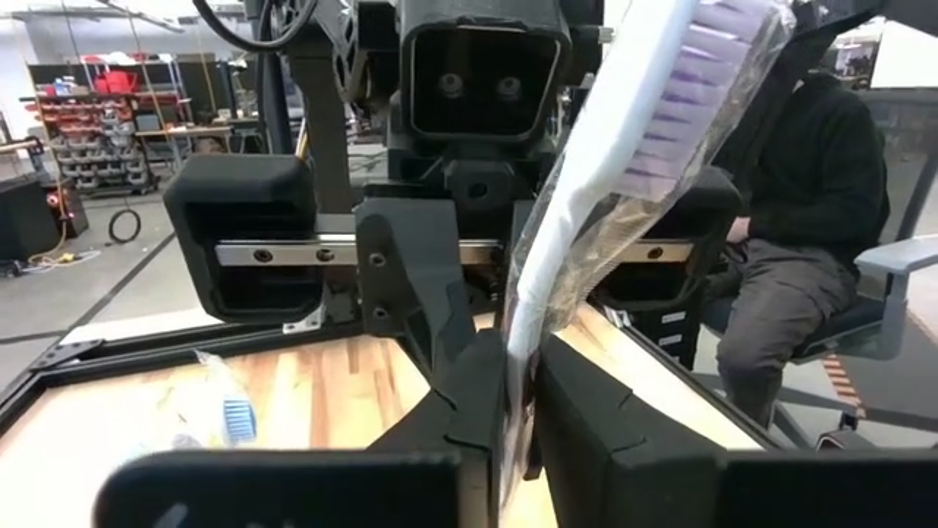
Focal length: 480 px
How far is the toothbrush at (x=695, y=49) from the fingertips, broken down into sideways, up-down and forward-back? Roughly is fine. 2 cm to the right, 6 cm up and 2 cm back to reach the toothbrush at (x=695, y=49).
